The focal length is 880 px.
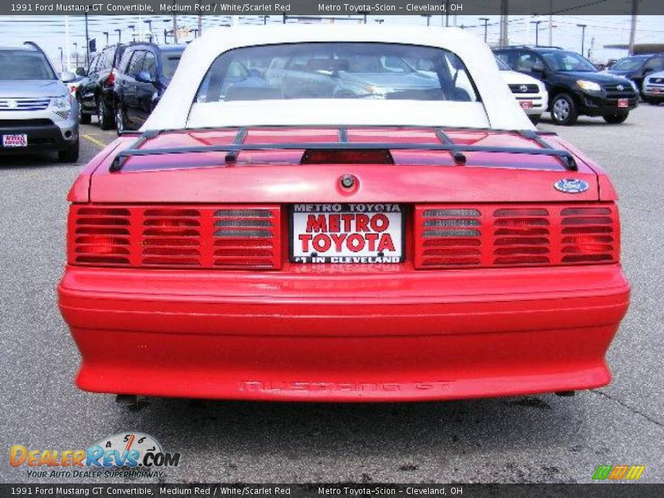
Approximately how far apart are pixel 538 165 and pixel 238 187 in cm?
105

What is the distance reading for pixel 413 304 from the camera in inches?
112

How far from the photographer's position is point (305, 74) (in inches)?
169

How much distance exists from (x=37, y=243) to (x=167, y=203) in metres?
4.49

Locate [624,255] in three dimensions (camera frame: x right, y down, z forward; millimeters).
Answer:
(2221, 50, 6641)

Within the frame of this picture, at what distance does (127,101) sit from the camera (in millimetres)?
15008

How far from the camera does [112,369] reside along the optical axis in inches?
119

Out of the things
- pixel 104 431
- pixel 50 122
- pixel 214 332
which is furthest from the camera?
pixel 50 122

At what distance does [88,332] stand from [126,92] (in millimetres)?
12689

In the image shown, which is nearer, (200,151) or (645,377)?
(200,151)

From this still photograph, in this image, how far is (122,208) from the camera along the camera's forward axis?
9.77ft

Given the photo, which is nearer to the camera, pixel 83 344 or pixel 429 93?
pixel 83 344

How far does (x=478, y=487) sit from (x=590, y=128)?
17200 millimetres

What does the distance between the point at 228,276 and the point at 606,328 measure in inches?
51.4

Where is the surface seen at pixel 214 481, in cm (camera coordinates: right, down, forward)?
(-41, 81, 304)

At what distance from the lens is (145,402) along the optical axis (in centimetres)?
374

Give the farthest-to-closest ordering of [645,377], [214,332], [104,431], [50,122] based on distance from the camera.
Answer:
[50,122] > [645,377] > [104,431] > [214,332]

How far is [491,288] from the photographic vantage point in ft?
9.56

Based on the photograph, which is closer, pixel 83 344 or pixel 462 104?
pixel 83 344

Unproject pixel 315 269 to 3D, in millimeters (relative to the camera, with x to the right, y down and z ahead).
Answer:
(-55, 69, 2947)

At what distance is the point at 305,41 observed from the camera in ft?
14.3

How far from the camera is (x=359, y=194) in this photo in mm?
2877

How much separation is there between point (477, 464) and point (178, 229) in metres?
1.37
